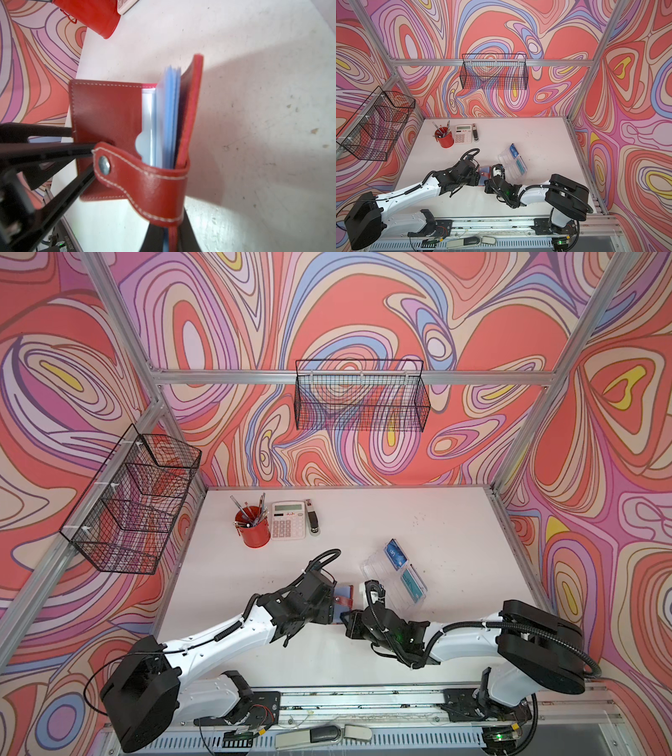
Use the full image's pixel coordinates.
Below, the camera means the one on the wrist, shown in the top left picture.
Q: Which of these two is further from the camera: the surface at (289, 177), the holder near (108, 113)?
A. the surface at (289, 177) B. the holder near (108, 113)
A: B
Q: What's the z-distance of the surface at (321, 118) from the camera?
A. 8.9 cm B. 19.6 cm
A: A
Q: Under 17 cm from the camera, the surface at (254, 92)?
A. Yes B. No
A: A
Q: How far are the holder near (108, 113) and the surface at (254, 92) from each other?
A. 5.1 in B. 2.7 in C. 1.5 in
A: A
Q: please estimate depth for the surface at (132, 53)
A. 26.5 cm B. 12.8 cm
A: A
